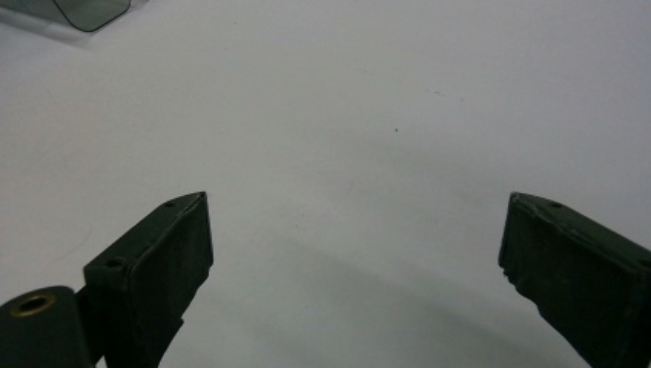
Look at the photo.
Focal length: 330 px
[request] Compare the depth of the point at x=433, y=69 and the point at x=260, y=238; which is closer to the camera? Return JSON.
[reply] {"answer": "point at x=260, y=238"}
[request] Between the point at x=185, y=278 and the point at x=37, y=128, which is further from where the shot was taken? Return JSON.
[reply] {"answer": "point at x=37, y=128"}
[request] the camera and the point at x=260, y=51 less than 40 cm apart? Return JSON.
[reply] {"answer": true}
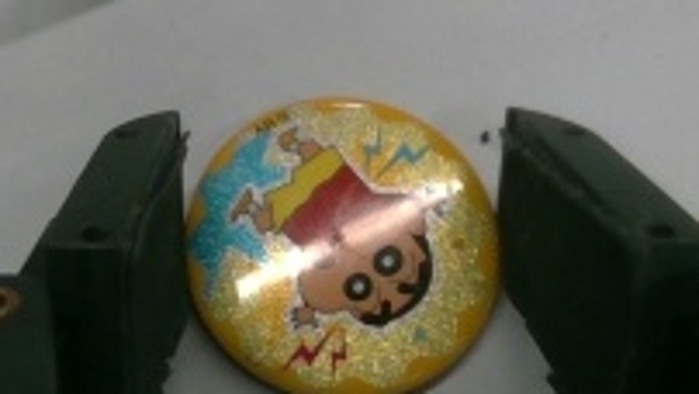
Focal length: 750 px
[request] Compare the depth of the point at x=261, y=157 and the point at x=645, y=43; which is closer to the camera? Return JSON.
[reply] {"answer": "point at x=261, y=157"}
[request] the camera and the point at x=157, y=5 less than 6 cm apart? Return JSON.
[reply] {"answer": false}
